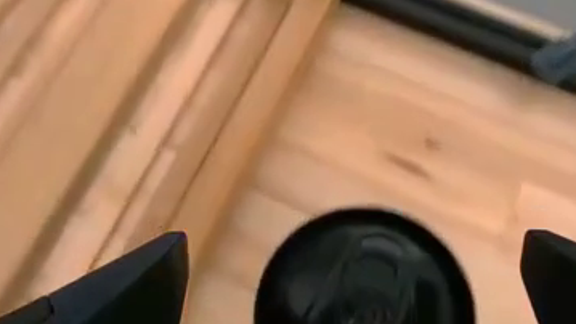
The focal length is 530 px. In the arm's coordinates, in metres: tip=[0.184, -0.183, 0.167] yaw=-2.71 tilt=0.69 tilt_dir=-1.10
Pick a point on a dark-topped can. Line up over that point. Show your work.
Dark-topped can: at (363, 321)
Spot straight below the gripper: (355, 268)
Gap right in the image ≈ 0.001 m
Gap up in the image ≈ -0.014 m
Image right, in the arm's axes = (cos(yaw), sin(yaw)) = (cos(-2.71), sin(-2.71)) = (-0.908, -0.418)
Image up, in the arm's axes = (-sin(yaw), cos(yaw)) = (0.418, -0.908)
Move = gap right × image right + gap up × image up = 0.001 × (-0.908, -0.418) + (-0.014) × (0.418, -0.908) = (-0.007, 0.012) m
Goal = tip + move = (0.184, -0.183) + (-0.007, 0.012) = (0.177, -0.171) m
Distance to move = √((-0.007)² + 0.012²) = 0.014 m
Already lined up (within 0.02 m)? 0.014 < 0.02, so yes
